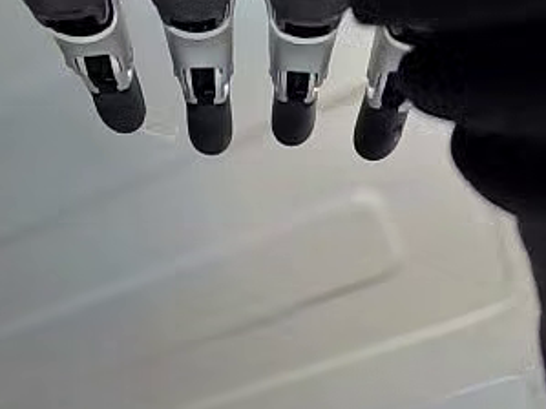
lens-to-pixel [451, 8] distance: 55 millimeters
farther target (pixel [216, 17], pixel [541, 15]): pixel [216, 17]
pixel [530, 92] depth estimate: 53 millimeters
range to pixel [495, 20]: 53 millimeters
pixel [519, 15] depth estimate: 52 millimeters
